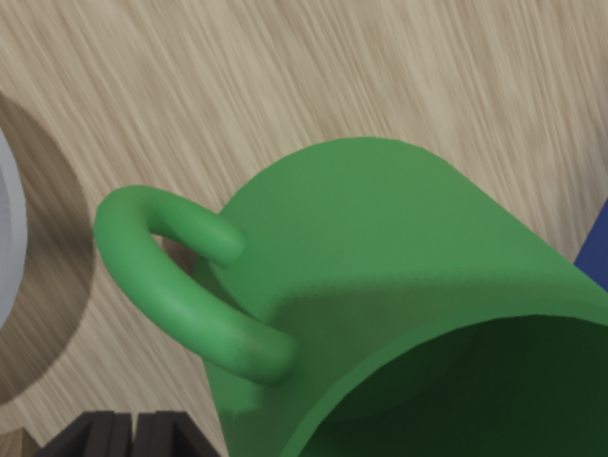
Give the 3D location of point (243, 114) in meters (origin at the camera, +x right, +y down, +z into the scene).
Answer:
(-0.014, -0.027, 0.211)

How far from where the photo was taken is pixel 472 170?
23.3cm

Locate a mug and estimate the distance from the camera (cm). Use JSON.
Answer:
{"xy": [446, 411], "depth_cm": 24.1}

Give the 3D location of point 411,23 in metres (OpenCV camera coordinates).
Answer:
(0.025, -0.048, 0.213)

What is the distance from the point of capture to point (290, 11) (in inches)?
8.06

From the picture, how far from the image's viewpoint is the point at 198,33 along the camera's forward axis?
7.93 inches

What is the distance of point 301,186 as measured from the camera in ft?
0.66

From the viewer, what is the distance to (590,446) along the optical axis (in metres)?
0.20

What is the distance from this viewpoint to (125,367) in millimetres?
230

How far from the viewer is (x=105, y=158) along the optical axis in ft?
0.68

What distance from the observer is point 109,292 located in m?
0.22
